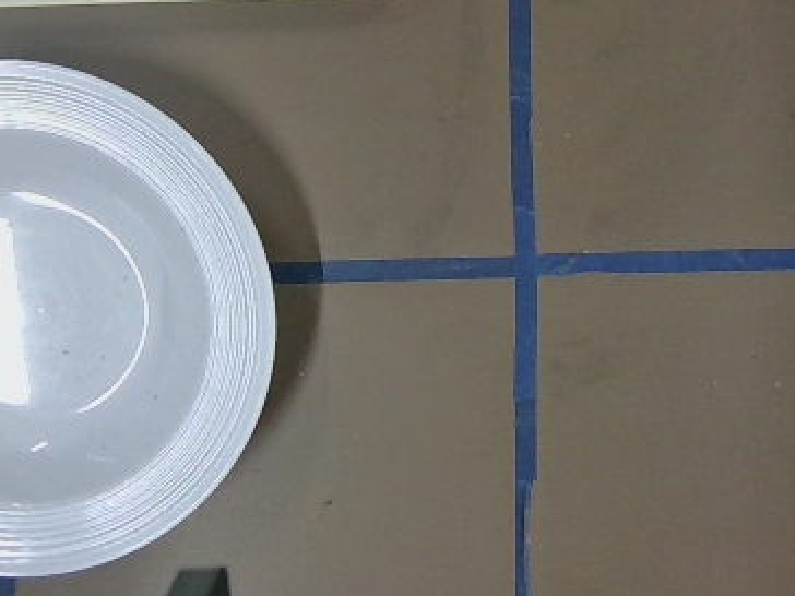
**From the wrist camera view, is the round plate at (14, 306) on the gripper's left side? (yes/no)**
yes

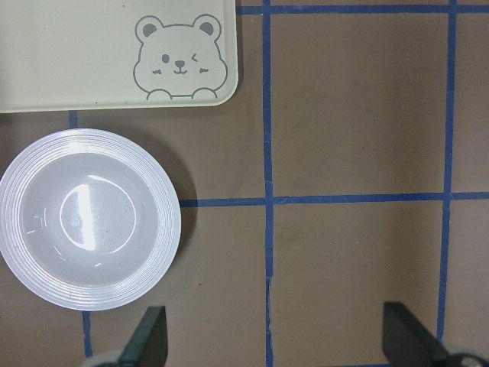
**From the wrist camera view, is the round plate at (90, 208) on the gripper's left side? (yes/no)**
yes

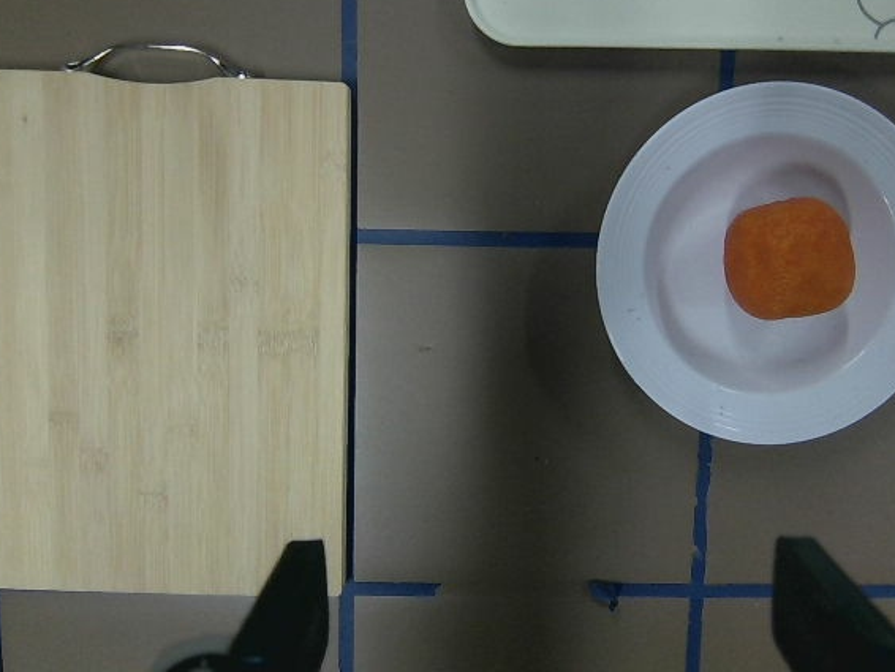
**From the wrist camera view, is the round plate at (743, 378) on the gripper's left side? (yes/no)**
no

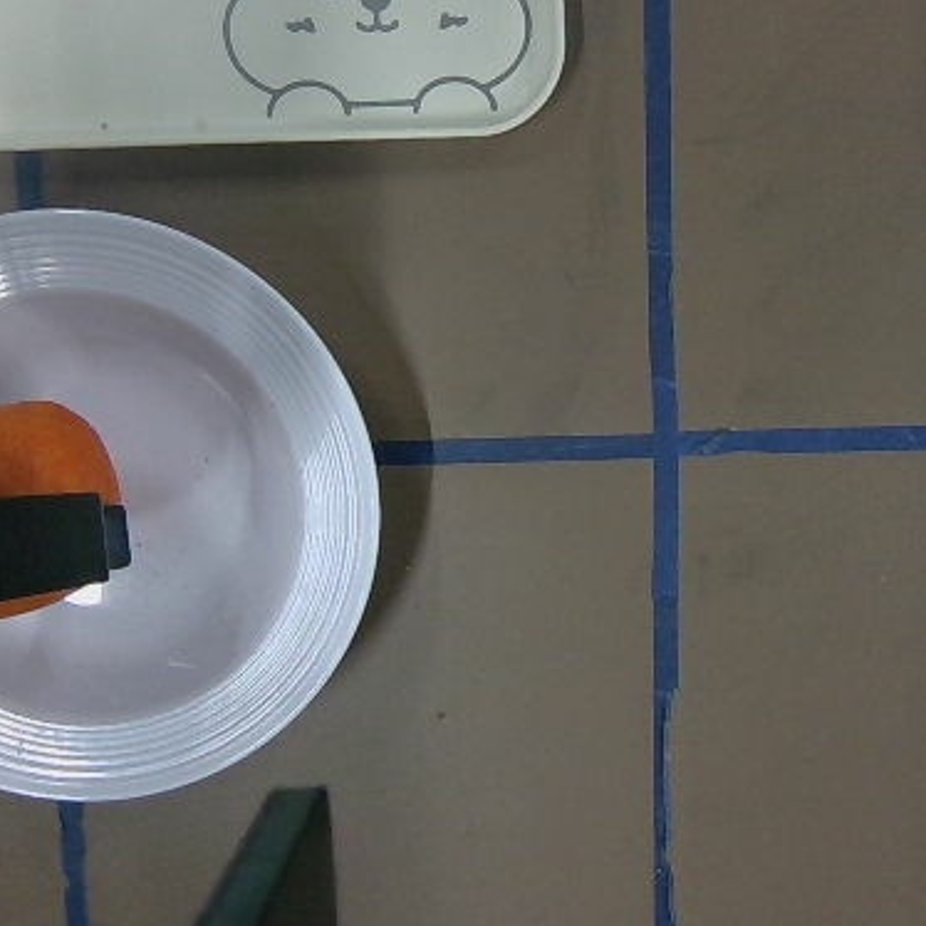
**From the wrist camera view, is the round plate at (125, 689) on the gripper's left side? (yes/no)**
yes

